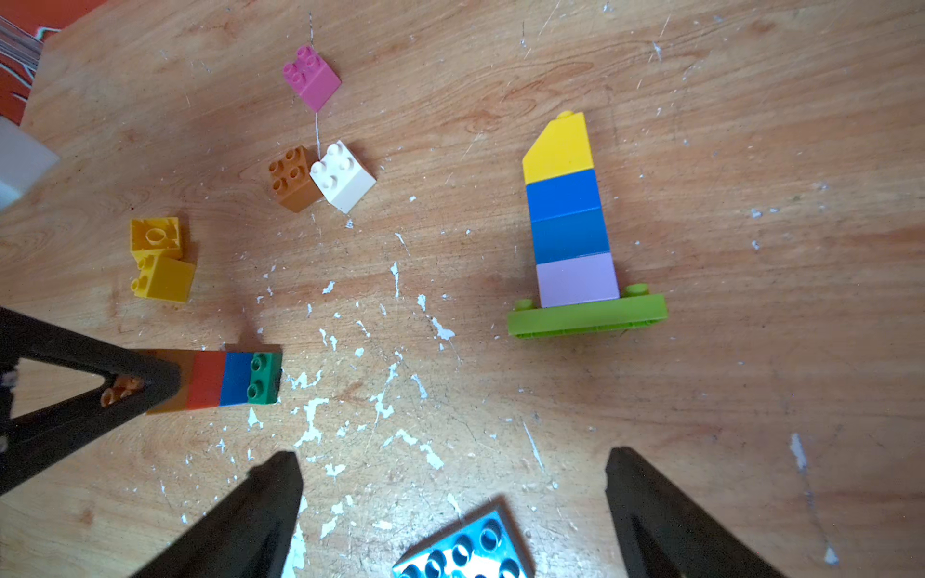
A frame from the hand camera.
Which way does the pink brick seen at (x=310, y=75) slide in the picture if it's pulled toward the lilac brick seen at (x=579, y=280), right or left? Answer in JSON.
Answer: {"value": "right"}
Would it be wrong to deny that the lilac brick seen at (x=579, y=280) is to the right of the pink brick seen at (x=310, y=75), from the camera's perspective? Answer in JSON.
Answer: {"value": "yes"}
A robot must reject the incorrect claim about distance to the camera. Which does it reject: the lilac brick seen at (x=579, y=280) is nearer or the pink brick seen at (x=310, y=75) is nearer? Answer in JSON.
Answer: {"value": "the pink brick is nearer"}
If the lilac brick seen at (x=579, y=280) and the pink brick seen at (x=310, y=75) swapped places, would the lilac brick seen at (x=579, y=280) end up closer to the camera than it is now? Answer in JSON.
Answer: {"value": "no"}
